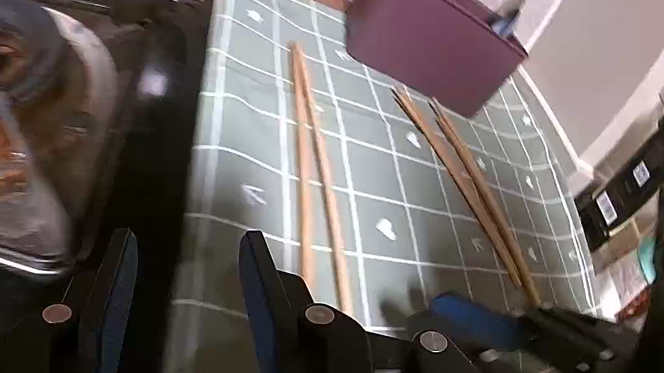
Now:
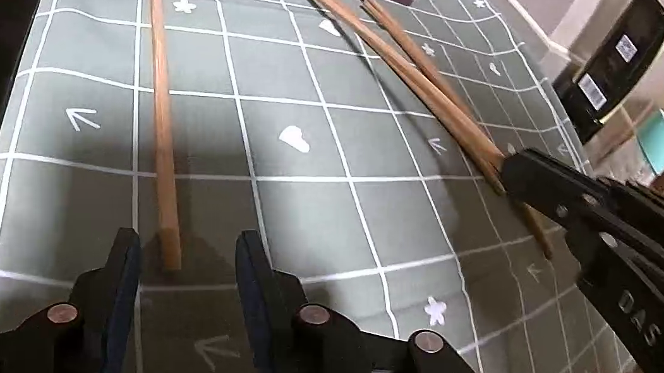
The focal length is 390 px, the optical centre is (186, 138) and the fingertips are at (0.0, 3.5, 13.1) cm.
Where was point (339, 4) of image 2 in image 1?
[421, 118]
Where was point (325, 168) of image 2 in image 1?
[403, 253]
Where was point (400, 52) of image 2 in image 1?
[460, 165]
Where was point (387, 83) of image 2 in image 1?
[449, 191]
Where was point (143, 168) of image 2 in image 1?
[291, 237]
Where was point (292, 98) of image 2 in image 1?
[386, 197]
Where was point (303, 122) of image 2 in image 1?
[392, 217]
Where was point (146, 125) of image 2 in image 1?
[292, 205]
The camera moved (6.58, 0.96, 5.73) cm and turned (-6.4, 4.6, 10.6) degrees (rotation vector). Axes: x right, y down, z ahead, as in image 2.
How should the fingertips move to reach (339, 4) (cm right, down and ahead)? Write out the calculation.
Same point in image 1: (421, 118)
Lens distortion: too large to triangulate
Depth ≈ 25.8 cm
Right of the camera ≈ 11.2 cm
Down from the camera ≈ -9.8 cm
Offset = (right, down, depth) − fingertips = (11.2, -9.8, 25.8) − (0.0, 3.5, 13.1) = (11.2, -13.3, 12.7) cm
Would closing now pinch that exact spot? no
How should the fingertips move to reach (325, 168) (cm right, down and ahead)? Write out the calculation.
Same point in image 1: (403, 253)
Lens distortion: too large to triangulate
Depth ≈ 17.2 cm
Right of the camera ≈ 6.4 cm
Down from the camera ≈ 1.4 cm
Offset = (right, down, depth) − fingertips = (6.4, 1.4, 17.2) − (0.0, 3.5, 13.1) = (6.4, -2.1, 4.1) cm
Would closing now pinch that exact spot? no
